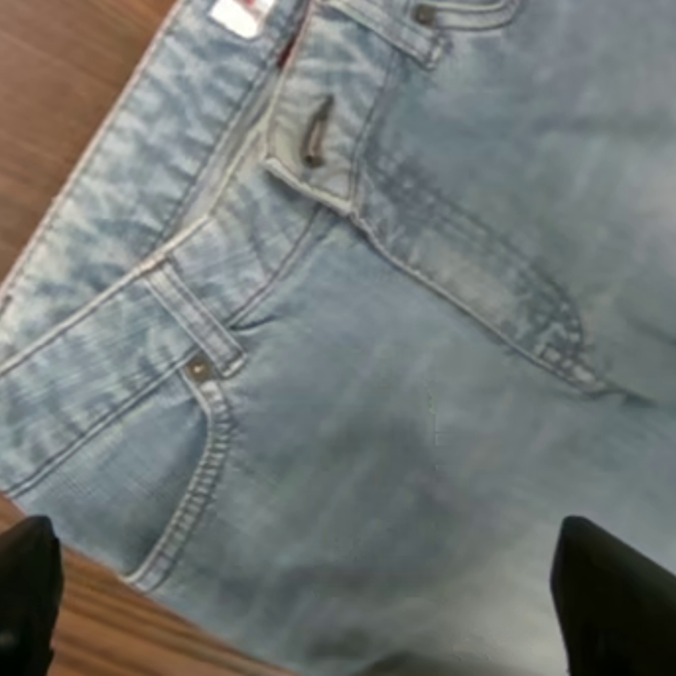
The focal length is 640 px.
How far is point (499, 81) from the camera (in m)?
0.278
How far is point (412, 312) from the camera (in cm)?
28.1
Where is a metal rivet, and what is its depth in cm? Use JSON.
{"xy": [422, 12], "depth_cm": 26.3}
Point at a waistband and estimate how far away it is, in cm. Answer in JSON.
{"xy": [125, 290], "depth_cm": 24.2}
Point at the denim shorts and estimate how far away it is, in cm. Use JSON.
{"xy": [475, 274], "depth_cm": 28.8}
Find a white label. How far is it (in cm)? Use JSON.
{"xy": [253, 6], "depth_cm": 24.0}
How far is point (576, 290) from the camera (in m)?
0.307
